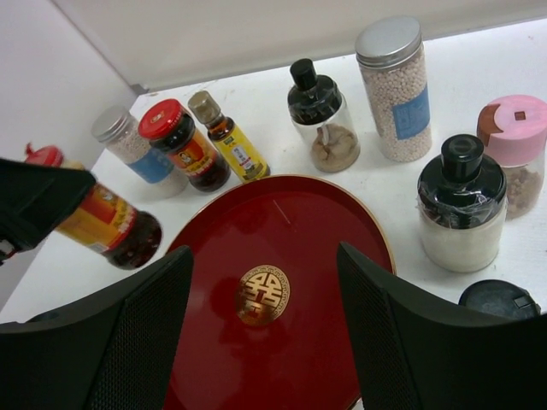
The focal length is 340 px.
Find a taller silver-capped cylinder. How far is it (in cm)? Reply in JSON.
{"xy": [395, 89], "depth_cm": 31.3}
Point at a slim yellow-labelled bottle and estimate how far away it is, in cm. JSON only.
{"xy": [227, 131], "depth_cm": 39.9}
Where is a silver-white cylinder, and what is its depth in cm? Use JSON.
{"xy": [132, 155], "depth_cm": 47.0}
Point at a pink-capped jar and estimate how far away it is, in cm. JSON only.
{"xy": [513, 149], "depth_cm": 25.1}
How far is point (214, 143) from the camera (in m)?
0.410
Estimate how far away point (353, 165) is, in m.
0.428
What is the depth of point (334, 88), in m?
0.356
